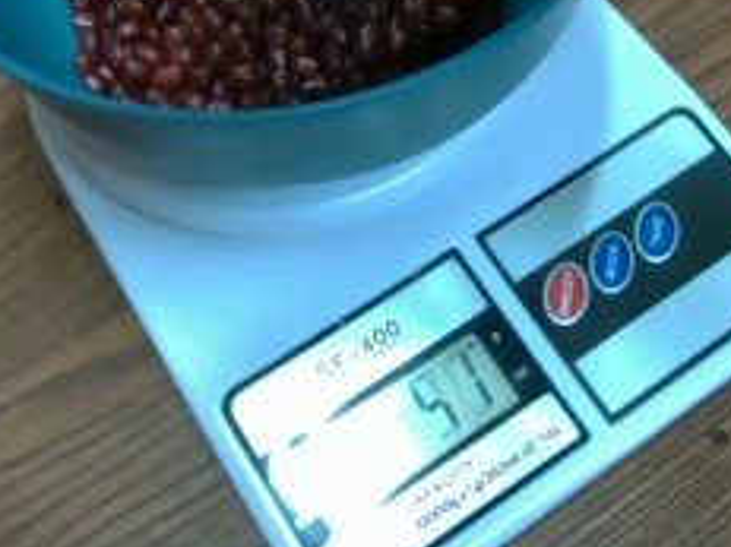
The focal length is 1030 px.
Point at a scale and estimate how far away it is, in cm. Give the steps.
Position in the image: (444, 324)
Edges: (178, 383), (686, 85)
Size in the image = √((686 − 178)² + (383 − 85)²) = 589 px
Actual size ≈ 15.1 cm
Distance from the camera = focal length × actual size ÷ size in the image = 1030 × 15.1 ÷ 589 = 26.4 cm
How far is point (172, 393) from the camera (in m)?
0.263
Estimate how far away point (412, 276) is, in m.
0.253
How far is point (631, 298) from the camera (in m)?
0.253
